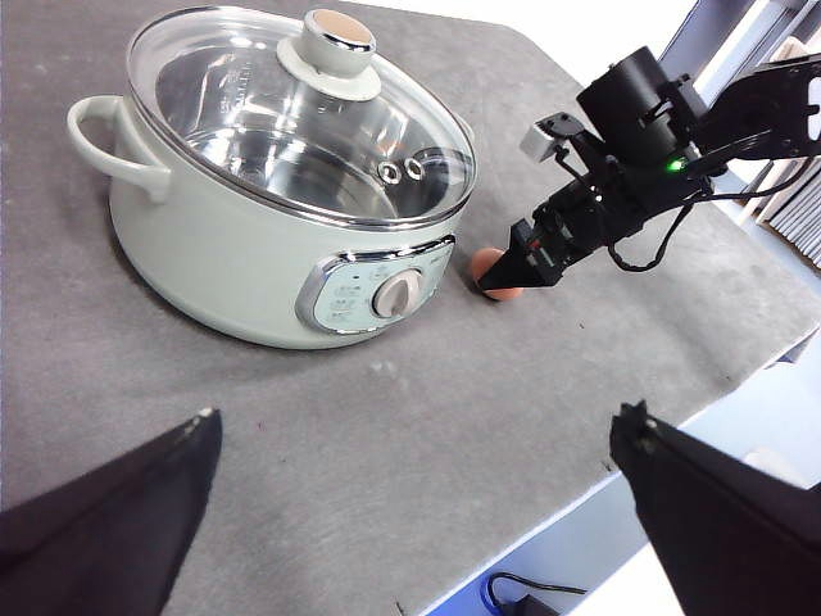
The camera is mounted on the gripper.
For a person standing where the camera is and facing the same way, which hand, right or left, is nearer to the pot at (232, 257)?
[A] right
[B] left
B

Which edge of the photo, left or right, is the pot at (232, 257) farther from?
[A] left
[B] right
B

